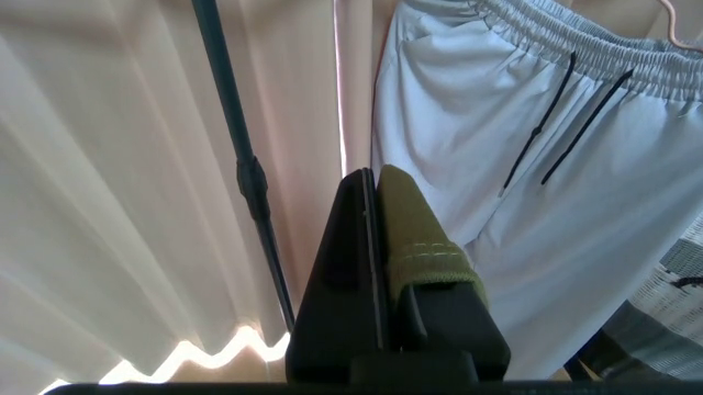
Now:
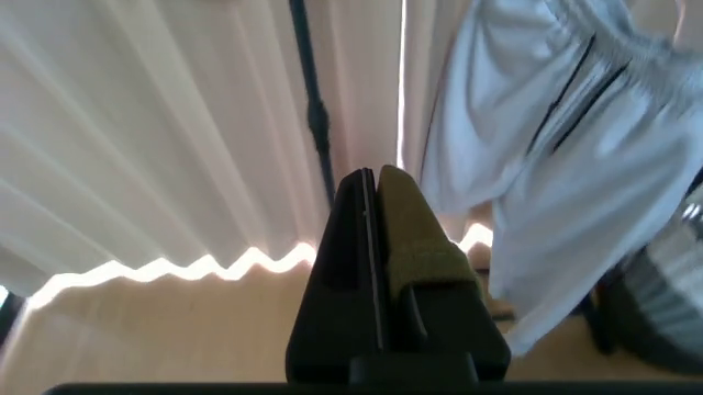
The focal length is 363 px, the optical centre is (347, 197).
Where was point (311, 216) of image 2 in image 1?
[251, 296]
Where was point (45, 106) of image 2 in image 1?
out of view
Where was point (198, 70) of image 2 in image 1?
[87, 136]
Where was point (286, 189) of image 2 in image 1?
[218, 267]
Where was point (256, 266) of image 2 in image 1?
[187, 363]
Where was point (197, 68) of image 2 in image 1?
[85, 133]
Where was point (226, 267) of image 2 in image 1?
[150, 373]
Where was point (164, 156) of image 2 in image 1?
[49, 249]
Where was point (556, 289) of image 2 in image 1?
[547, 341]
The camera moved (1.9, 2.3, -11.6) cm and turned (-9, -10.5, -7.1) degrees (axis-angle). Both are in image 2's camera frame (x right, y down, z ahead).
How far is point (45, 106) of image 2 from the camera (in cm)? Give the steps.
Match in image 1: out of view, so can't triangulate
Estimated depth ~ 74.5 cm
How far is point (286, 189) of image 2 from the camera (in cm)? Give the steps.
Match in image 1: (218, 267)
Lens distortion: small
Corrected for the turn = (218, 267) rotated by (9, 10.5, 7.1) degrees = (287, 196)
Parallax in y = 196 - 189 = 7 px, too small to triangulate
Estimated depth ~ 105.6 cm
